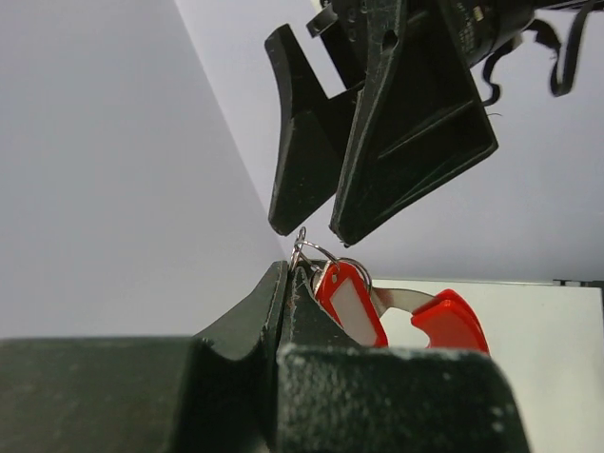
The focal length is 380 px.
Query: What's the distance to the spot at (x=438, y=88) from the camera position? Reply in plain English.
Result: The z-distance from the camera to the spot at (x=438, y=88) is 6.5 inches.
Query: What's the distance to the spot at (x=301, y=271) from the camera position? Reply in plain English.
Result: The z-distance from the camera to the spot at (x=301, y=271) is 5.3 inches.
Query: What's the distance to the spot at (x=348, y=301) from the camera position? Reply in plain English.
Result: The z-distance from the camera to the spot at (x=348, y=301) is 5.5 inches.
Query: What's the distance to the spot at (x=584, y=405) from the camera position? Reply in plain English.
Result: The z-distance from the camera to the spot at (x=584, y=405) is 18.7 inches.
Query: What's the distance to the spot at (x=98, y=77) from the camera position? Reply in plain English.
Result: The z-distance from the camera to the spot at (x=98, y=77) is 26.4 inches.
Query: What's the distance to the spot at (x=207, y=91) from the camera position? Reply in plain English.
Result: The z-distance from the camera to the spot at (x=207, y=91) is 34.7 inches.
